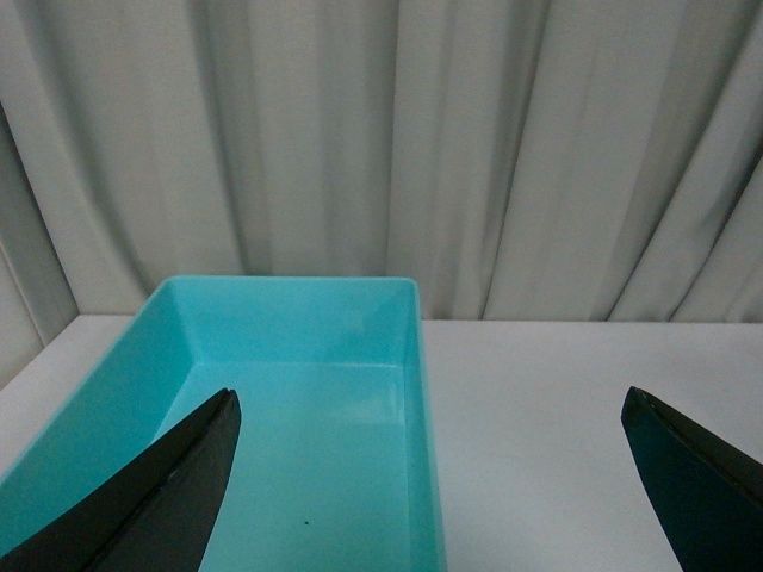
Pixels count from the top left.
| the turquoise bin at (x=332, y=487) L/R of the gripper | left |
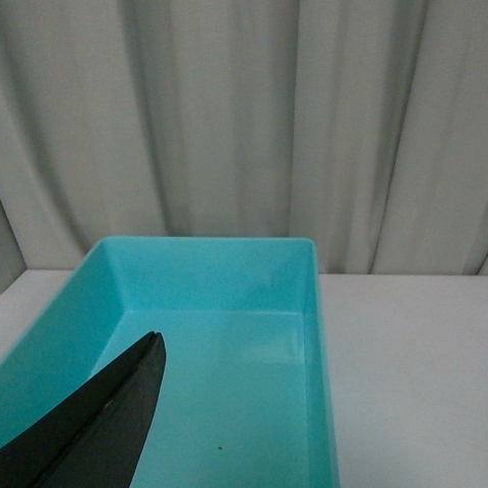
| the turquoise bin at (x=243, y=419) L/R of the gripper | left |
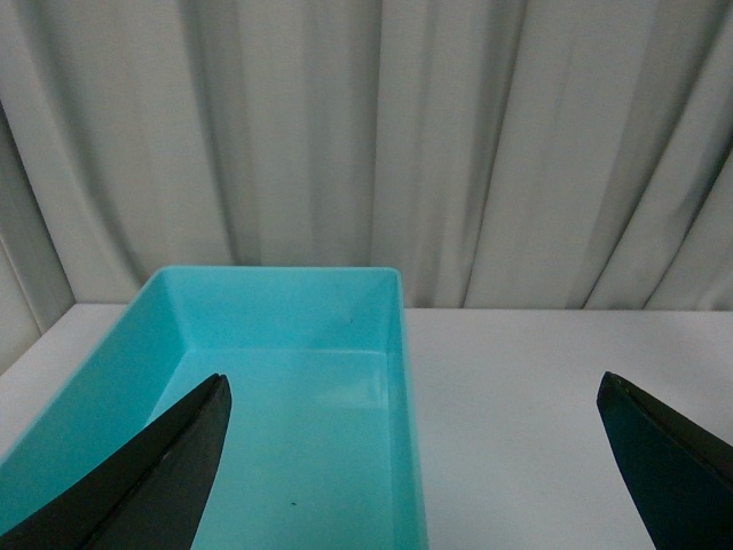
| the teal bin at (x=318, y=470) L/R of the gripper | left |
